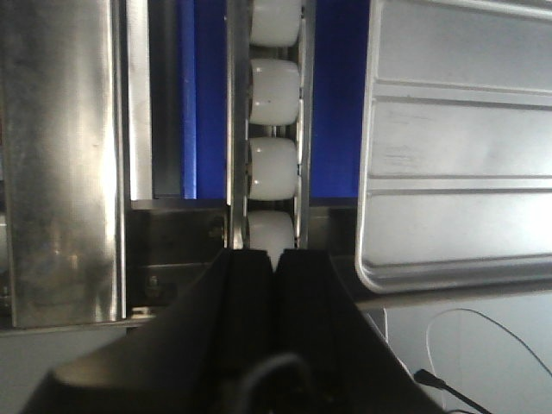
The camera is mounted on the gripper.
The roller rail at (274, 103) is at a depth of 0.194 metres.
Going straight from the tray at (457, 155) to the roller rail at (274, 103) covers 0.096 metres.
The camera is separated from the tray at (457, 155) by 0.214 metres.
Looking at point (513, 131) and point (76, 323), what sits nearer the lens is point (76, 323).
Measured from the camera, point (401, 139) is 0.206 metres away.
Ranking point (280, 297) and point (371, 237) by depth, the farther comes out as point (371, 237).
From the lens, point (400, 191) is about 0.209 metres away.
